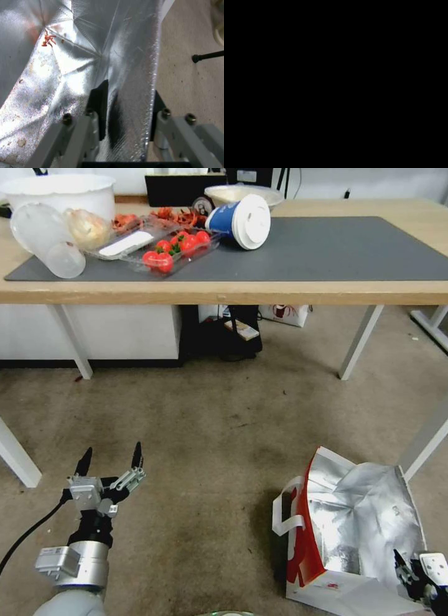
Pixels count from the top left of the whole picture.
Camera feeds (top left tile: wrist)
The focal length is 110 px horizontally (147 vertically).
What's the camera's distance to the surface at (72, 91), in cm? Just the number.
31.8
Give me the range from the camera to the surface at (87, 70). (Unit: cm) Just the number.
34.9
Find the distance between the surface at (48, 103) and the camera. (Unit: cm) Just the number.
28.8
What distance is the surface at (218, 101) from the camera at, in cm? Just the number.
47.9
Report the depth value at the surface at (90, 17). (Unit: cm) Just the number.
28.0
